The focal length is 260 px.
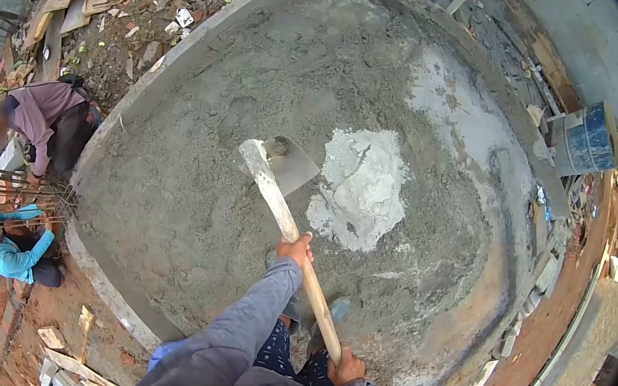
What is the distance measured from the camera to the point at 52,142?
0.86 meters

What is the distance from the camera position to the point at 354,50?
4.477 ft

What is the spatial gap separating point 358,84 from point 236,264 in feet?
3.81

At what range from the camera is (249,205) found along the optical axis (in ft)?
3.62

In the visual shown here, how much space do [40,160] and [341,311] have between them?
1.76m

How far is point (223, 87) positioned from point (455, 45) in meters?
1.63

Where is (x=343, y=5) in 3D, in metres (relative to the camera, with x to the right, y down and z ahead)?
(0.292, -1.268, 1.407)

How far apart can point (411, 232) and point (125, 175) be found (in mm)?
1585

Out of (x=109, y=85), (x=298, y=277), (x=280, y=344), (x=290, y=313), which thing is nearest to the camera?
(x=298, y=277)

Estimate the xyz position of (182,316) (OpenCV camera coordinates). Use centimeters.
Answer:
(-67.7, 70.2, 118.3)

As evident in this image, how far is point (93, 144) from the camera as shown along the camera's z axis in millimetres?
990

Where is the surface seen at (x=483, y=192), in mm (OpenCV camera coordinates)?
(1246, 8, 1501)

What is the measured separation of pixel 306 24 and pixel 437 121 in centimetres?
101.6

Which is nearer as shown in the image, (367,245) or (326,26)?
(367,245)

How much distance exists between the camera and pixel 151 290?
115.9cm

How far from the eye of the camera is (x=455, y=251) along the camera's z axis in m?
1.25

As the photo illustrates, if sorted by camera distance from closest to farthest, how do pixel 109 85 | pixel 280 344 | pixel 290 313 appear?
pixel 280 344
pixel 290 313
pixel 109 85

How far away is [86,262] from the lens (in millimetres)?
957

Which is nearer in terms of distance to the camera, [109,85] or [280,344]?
[280,344]

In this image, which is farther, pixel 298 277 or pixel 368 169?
pixel 368 169

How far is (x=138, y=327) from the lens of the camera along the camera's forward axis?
0.99 metres

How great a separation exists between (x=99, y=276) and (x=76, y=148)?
0.73 meters

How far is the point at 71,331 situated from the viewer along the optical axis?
1111 mm
